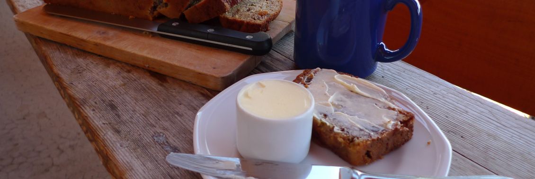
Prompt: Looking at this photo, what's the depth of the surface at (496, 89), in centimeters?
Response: Approx. 74.4 cm.

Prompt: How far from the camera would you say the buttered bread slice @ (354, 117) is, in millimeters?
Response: Approx. 380 mm.

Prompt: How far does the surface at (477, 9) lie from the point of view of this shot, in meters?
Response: Approx. 0.733 m.

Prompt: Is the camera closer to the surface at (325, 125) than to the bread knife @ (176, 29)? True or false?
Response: True.

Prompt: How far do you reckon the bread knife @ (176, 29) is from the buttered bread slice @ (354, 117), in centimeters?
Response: Approx. 25.6 cm.

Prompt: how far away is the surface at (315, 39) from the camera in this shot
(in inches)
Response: Approx. 18.5 in.

